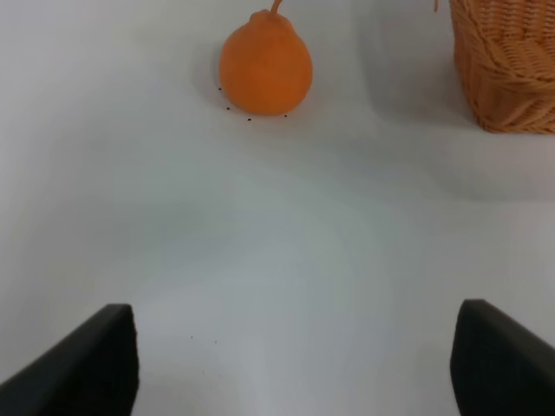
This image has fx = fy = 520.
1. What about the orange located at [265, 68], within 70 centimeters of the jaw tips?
Yes
